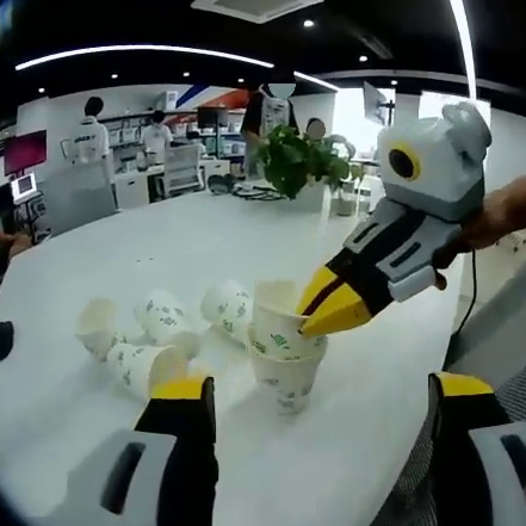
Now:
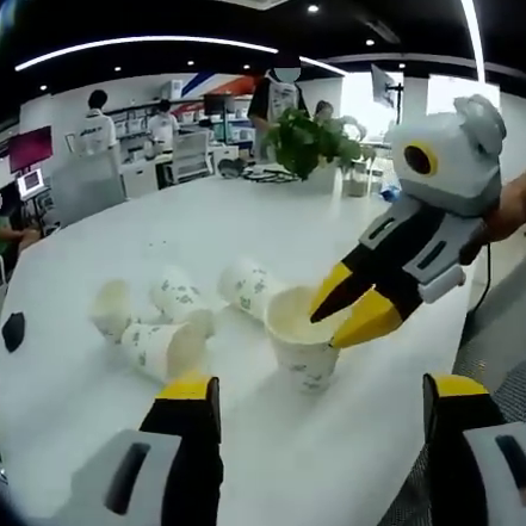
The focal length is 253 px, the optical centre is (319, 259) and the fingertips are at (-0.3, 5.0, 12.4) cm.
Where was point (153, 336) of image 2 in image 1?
[137, 358]
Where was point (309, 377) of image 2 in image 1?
[283, 395]
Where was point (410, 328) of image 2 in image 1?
[391, 350]
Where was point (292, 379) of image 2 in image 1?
[271, 396]
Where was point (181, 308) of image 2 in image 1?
[165, 329]
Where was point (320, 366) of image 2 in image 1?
[295, 385]
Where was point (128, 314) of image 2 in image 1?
[113, 333]
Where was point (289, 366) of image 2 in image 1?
[268, 383]
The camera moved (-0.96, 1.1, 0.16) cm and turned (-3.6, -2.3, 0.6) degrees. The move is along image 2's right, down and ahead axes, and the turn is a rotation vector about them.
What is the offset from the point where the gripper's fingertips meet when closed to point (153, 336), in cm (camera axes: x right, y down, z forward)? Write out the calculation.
Match in image 1: (137, 358)
Lens distortion: too large to triangulate
Depth by eye ≈ 19.7 cm
Right of the camera ≈ -16.1 cm
Down from the camera ≈ 7.5 cm
From the fingertips = (right, down, depth) - fingertips = (-16.1, 7.5, 19.7) - (-0.3, 5.0, 12.4) = (-15.8, 2.5, 7.3) cm
Would the fingertips close on that exact spot? no
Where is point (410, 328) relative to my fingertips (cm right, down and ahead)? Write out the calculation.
Match in image 1: (391, 350)
Lens distortion: small
Without the rotation = (391, 350) rotated by (3.6, 2.3, -0.6) degrees = (401, 333)
Disparity in x = 401 - 410 = -9 px, too small to triangulate
Depth by eye ≈ 31.6 cm
Right of the camera ≈ 12.3 cm
Down from the camera ≈ 9.4 cm
From the fingertips = (right, down, depth) - fingertips = (12.3, 9.4, 31.6) - (-0.3, 5.0, 12.4) = (12.6, 4.4, 19.2) cm
Would the fingertips close on that exact spot? no
